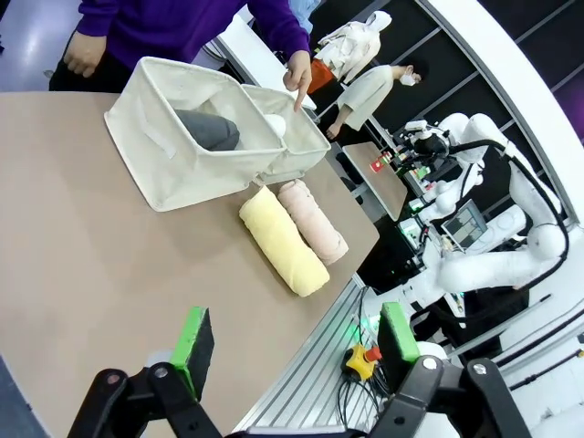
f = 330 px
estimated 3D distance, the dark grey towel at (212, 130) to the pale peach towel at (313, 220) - 30.4 cm.
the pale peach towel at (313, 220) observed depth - 75.4 cm.
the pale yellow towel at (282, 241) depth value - 60.5 cm.
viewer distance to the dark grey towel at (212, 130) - 60.5 cm.
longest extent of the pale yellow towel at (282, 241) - 20.6 cm.
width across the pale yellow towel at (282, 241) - 7.5 cm.
